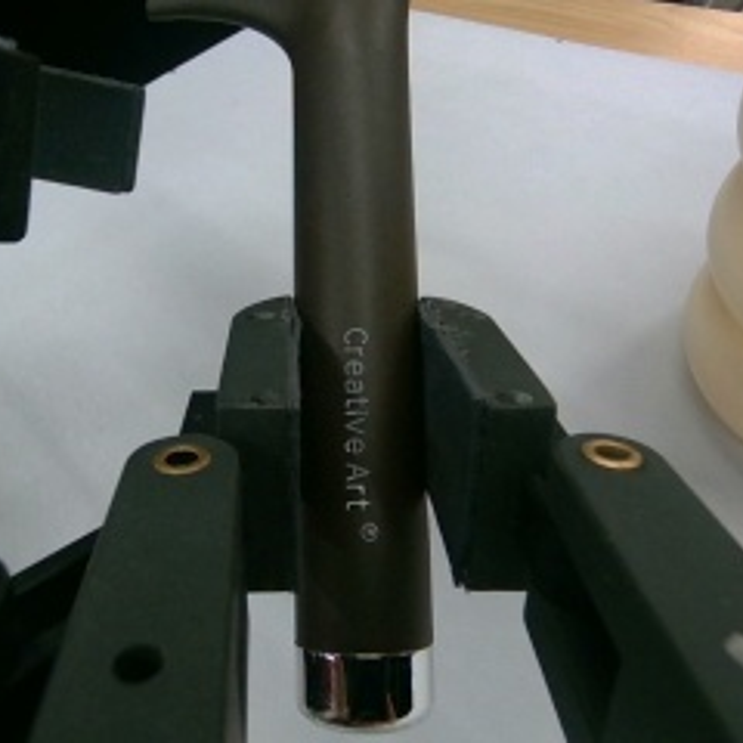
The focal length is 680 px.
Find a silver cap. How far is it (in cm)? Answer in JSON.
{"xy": [366, 688], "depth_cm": 8.2}
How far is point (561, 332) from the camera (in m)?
0.227
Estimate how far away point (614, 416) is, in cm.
20.1
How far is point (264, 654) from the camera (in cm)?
17.6
